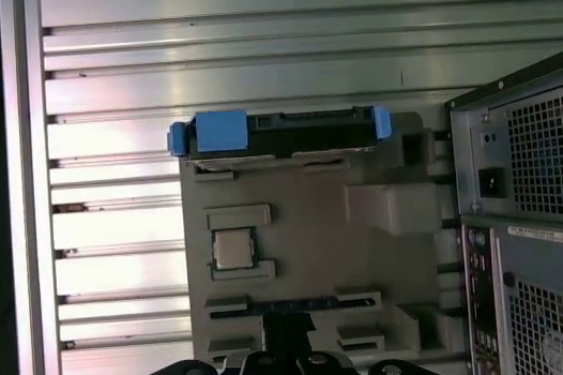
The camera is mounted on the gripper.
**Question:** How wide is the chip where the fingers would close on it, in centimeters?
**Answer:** 3.3

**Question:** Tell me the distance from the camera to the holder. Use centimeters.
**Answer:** 37.0

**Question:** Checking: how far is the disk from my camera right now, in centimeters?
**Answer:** 22.4

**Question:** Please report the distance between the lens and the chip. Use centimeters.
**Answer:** 35.8

